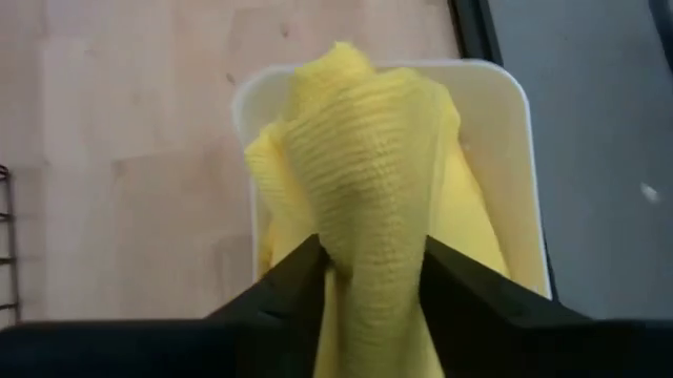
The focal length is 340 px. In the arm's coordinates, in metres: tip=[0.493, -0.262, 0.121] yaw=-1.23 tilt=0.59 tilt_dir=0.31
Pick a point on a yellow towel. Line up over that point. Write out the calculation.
Yellow towel: at (368, 247)
Spot straight below the gripper: (371, 248)
Error right in the image ≈ -0.003 m
Error up in the image ≈ -0.001 m
Image right, in the arm's axes = (cos(yaw), sin(yaw)) = (cos(-1.23), sin(-1.23)) = (0.334, -0.942)
Image up, in the arm's axes = (-sin(yaw), cos(yaw)) = (0.942, 0.334)
Move = error right * image right + error up * image up = -0.003 * (0.334, -0.942) + (-0.001) * (0.942, 0.334) = (-0.002, 0.002) m
Goal = tip + move = (0.493, -0.262) + (-0.002, 0.002) = (0.491, -0.260) m
Length of the move = sqrt((-0.002)^2 + 0.002^2) = 0.003 m
Lined up before moving (within 0.02 m)? 0.003 < 0.02, so yes
